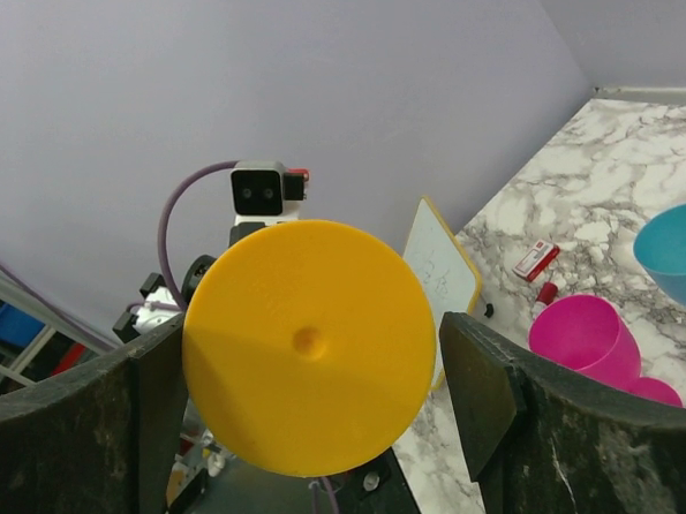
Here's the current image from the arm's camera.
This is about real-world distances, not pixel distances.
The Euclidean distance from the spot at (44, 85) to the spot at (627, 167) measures 93.7 cm.
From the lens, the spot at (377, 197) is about 91.7 cm away.
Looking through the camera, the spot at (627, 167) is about 71.3 cm away.
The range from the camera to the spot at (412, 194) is 93.1 cm.
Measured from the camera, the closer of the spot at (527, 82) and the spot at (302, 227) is the spot at (302, 227).
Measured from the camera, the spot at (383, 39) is 81.1 cm away.
